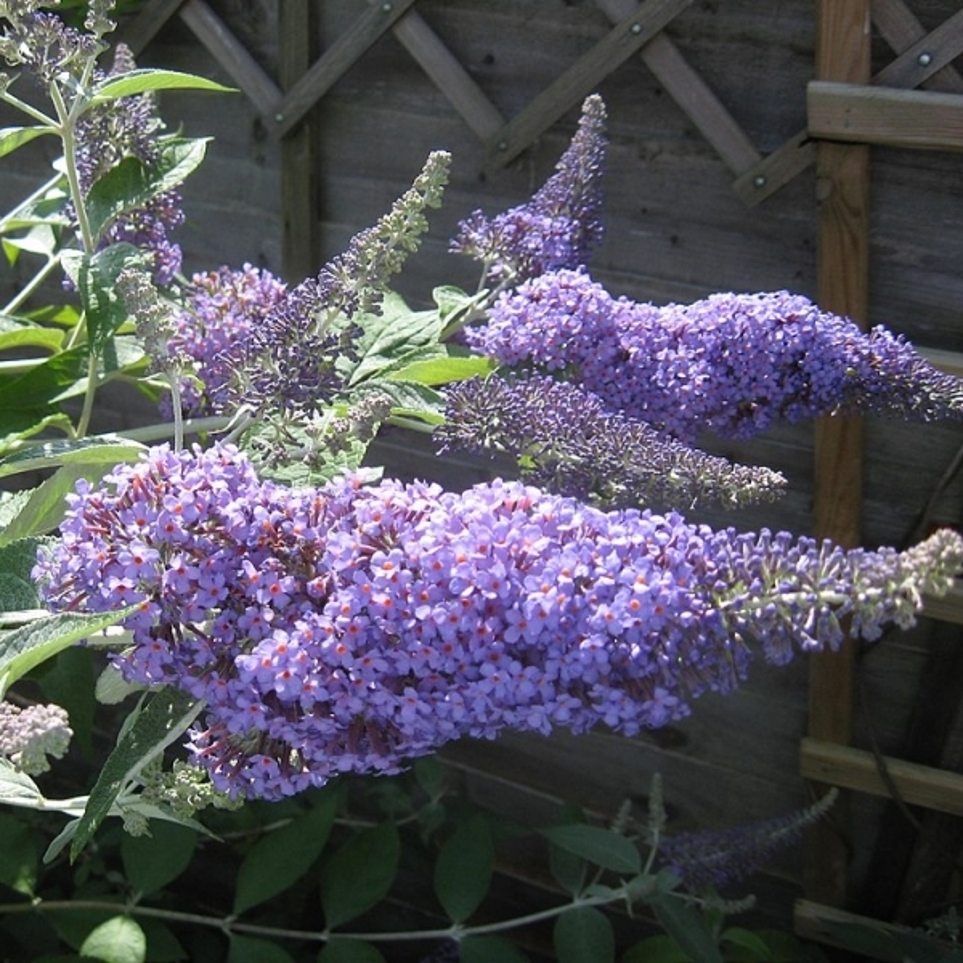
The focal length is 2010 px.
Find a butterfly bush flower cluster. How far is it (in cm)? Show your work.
Pixel: (593, 448)
Edge pixels: (448, 403), (776, 496)
Apparent span = sqrt((776 - 448)^2 + (496 - 403)^2) = 341 px
Physical span: about 10.5 cm
Depth = focal length * physical span / apparent span = 2010 * 10.5 / 341 = 61.9 cm
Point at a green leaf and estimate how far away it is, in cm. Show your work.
Pixel: (135, 755)
Edge pixels: (71, 859), (182, 692)
Apparent span = sqrt((182 - 71)^2 + (859 - 692)^2) = 201 px
Physical span: about 5.7 cm
Depth = focal length * physical span / apparent span = 2010 * 5.7 / 201 = 57.0 cm
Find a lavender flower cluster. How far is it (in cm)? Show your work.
Pixel: (440, 612)
Edge pixels: (48, 599), (947, 586)
Apparent span = sqrt((947 - 48)^2 + (599 - 586)^2) = 899 px
Physical span: about 24.0 cm
Depth = focal length * physical span / apparent span = 2010 * 24.0 / 899 = 53.7 cm
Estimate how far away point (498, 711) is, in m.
0.54
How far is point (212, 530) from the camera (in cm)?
54.7
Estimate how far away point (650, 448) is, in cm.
61.2
